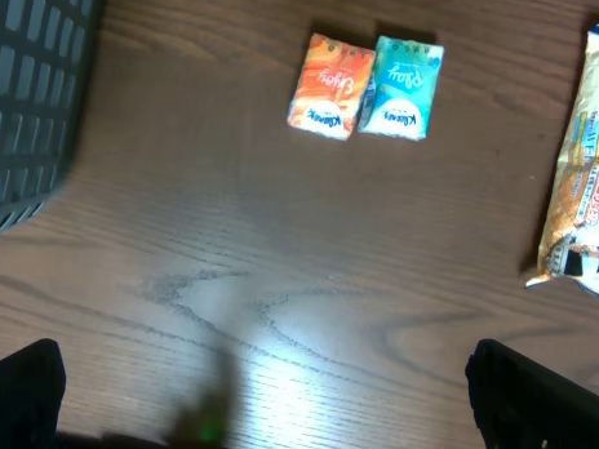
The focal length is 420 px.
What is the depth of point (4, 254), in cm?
39.8
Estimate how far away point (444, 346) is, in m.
0.387
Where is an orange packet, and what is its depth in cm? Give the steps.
Location: (337, 69)
Edges: (317, 132), (344, 43)
Size in the image = √((344 - 317)² + (132 - 43)²) = 93 px
Physical size ≈ 7.2 cm
Distance from the camera = focal length × physical size / size in the image = 420 × 7.2 / 93 = 32.5 cm
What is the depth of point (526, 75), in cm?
35.3
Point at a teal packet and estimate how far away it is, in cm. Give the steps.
Location: (400, 92)
Edges: (391, 135), (410, 41)
Size in the image = √((410 - 391)² + (135 - 41)²) = 96 px
Physical size ≈ 7.3 cm
Distance from the camera = focal length × physical size / size in the image = 420 × 7.3 / 96 = 31.9 cm
